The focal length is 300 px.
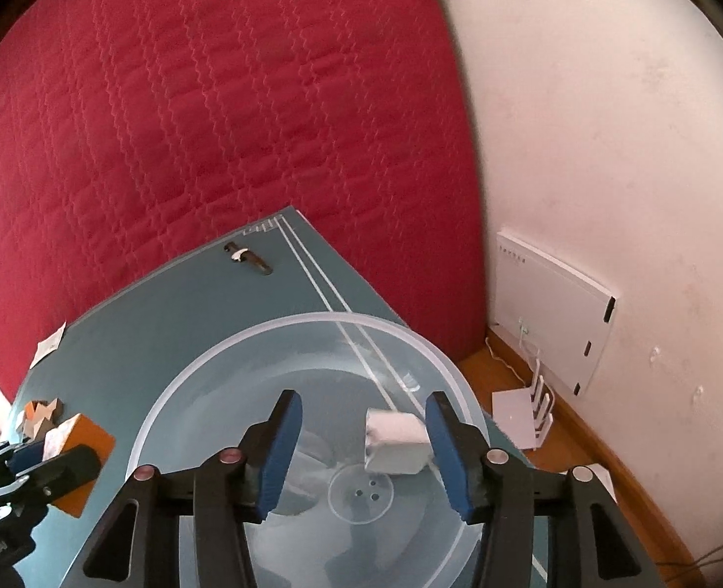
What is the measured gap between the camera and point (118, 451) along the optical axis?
188 millimetres

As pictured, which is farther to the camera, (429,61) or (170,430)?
(429,61)

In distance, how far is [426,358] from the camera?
0.179 metres

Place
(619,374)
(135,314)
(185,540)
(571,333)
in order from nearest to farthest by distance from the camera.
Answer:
(185,540), (135,314), (619,374), (571,333)

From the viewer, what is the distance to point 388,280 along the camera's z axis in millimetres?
791

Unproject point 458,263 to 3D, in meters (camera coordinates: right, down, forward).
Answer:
(0.280, -0.091, 0.858)

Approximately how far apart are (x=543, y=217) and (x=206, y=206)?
2.470ft

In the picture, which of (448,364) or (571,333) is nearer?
(448,364)

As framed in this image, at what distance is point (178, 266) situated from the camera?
20.23 inches

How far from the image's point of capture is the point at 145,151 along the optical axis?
451mm

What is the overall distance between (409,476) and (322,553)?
6.6 cm

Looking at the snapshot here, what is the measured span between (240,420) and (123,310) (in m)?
0.419

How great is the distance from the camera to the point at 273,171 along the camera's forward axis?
22.75 inches

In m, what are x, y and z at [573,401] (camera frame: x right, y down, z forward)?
(0.618, 0.298, 0.689)

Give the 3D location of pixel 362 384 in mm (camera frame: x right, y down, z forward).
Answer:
(1, 64, 210)

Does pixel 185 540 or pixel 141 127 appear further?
pixel 141 127

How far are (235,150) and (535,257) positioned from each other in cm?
73.6

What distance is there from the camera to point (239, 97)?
0.481m

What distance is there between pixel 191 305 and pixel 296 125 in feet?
1.351

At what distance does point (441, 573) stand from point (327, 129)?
681 millimetres

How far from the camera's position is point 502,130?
61.6 cm

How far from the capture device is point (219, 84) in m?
0.451

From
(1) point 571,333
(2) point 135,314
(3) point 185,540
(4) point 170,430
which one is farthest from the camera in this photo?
(1) point 571,333
